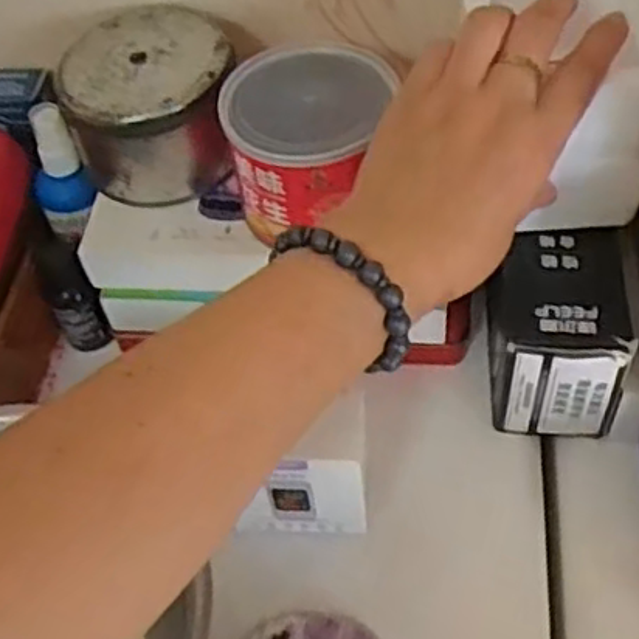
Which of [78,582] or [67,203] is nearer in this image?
[78,582]

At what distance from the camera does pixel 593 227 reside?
47.4 cm

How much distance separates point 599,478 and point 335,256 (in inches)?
9.47

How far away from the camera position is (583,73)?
1.272 ft

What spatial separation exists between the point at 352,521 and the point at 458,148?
0.200 m

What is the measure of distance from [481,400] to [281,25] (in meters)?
0.236

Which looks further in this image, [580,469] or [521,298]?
[580,469]

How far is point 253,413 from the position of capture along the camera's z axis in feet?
1.053

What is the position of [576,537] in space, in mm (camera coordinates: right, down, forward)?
(136, 115, 494)

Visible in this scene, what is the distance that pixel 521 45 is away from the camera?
1.234 ft

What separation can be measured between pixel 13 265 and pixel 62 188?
5.2 cm

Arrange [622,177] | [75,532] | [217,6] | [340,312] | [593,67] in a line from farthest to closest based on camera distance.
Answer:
[217,6]
[622,177]
[593,67]
[340,312]
[75,532]

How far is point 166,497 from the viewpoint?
0.301m

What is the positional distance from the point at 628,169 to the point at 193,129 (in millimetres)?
217

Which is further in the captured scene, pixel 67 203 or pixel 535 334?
pixel 67 203

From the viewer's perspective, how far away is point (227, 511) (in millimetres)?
325

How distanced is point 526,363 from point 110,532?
23.8cm

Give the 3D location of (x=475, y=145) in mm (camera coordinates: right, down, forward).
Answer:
(64, -72, 374)

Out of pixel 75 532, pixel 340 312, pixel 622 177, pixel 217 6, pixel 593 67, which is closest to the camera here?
pixel 75 532

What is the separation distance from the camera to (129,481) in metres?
0.293

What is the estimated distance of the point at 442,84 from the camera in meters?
0.381

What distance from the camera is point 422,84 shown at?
0.383m

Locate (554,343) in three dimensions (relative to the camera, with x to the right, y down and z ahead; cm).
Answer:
(11.3, 1.1, 44.5)
